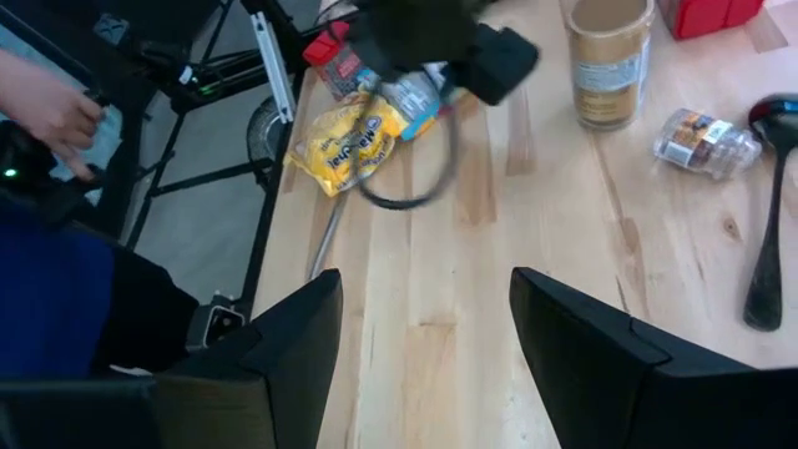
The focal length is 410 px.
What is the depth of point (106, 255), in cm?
67.8
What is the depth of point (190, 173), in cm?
221.2
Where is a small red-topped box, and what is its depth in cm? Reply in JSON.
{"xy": [696, 18], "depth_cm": 37.1}
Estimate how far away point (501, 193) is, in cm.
39.3
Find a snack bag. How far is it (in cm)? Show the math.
Location: (319, 155)
Opposite edges: (315, 178), (385, 100)
Size in the image = √((385 - 315)² + (178 - 100)²) = 105 px
True size ≈ 11.8 cm
Distance = focal length × true size / size in the image = 410 × 11.8 / 105 = 46.1 cm
